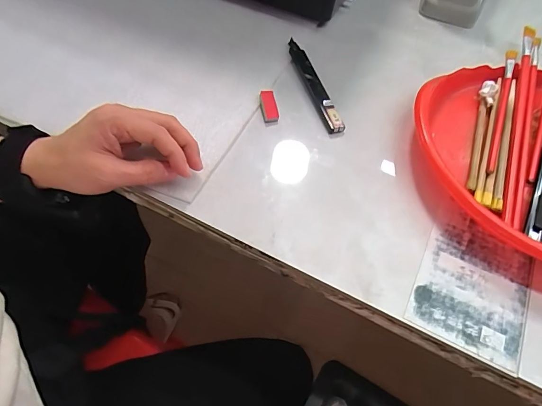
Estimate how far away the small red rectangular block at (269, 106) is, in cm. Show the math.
Edges: (264, 90), (272, 123)
Physical size parallel to the image plane ≈ 3.3 cm
Size in the image = √((272 − 264)² + (123 − 90)²) = 34 px
Focal length ≈ 380 px
Distance = focal length × physical size / size in the image = 380 × 3.3 / 34 = 36.9 cm
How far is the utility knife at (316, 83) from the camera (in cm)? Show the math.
Edges: (290, 38), (340, 133)
Physical size parallel to the image plane ≈ 11.2 cm
Size in the image = √((340 − 290)² + (133 − 38)²) = 107 px
Distance = focal length × physical size / size in the image = 380 × 11.2 / 107 = 39.8 cm
